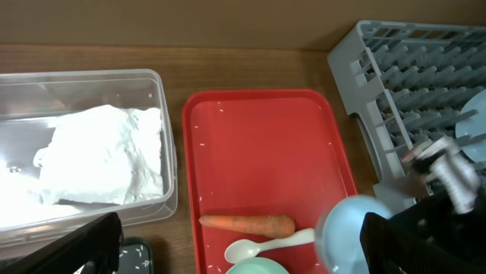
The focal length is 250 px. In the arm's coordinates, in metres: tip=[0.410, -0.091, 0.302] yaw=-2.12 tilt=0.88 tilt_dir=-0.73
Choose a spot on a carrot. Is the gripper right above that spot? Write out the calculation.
Carrot: pixel (270, 225)
Where the gripper would land: (199, 239)
Offset right in the image ≈ 0.104 m
Offset up in the image ≈ 0.019 m
Image right, in the arm's axes = (cos(yaw), sin(yaw)) = (cos(-2.12), sin(-2.12)) = (-0.522, -0.853)
Image up, in the arm's axes = (-sin(yaw), cos(yaw)) = (0.853, -0.522)
Move = offset right × image right + offset up × image up = 0.104 × (-0.522, -0.853) + 0.019 × (0.853, -0.522) = (-0.038, -0.099) m
Target = tip + move = (0.410, -0.091) + (-0.038, -0.099) = (0.372, -0.190) m
Length of the move = √((-0.038)² + (-0.099)²) = 0.106 m
Lined up (within 0.02 m)? 0.106 ≥ 0.02, so no
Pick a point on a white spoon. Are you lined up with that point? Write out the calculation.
White spoon: pixel (244, 250)
Where the gripper would land: (199, 239)
Offset right in the image ≈ 0.068 m
Offset up in the image ≈ -0.015 m
Image right, in the arm's axes = (cos(yaw), sin(yaw)) = (cos(-2.12), sin(-2.12)) = (-0.522, -0.853)
Image up, in the arm's axes = (-sin(yaw), cos(yaw)) = (0.853, -0.522)
Move = offset right × image right + offset up × image up = 0.068 × (-0.522, -0.853) + (-0.015) × (0.853, -0.522) = (-0.048, -0.050) m
Target = tip + move = (0.410, -0.091) + (-0.048, -0.050) = (0.362, -0.141) m
Length of the move = √((-0.048)² + (-0.050)²) = 0.069 m
Lined up (within 0.02 m)? 0.069 ≥ 0.02, so no
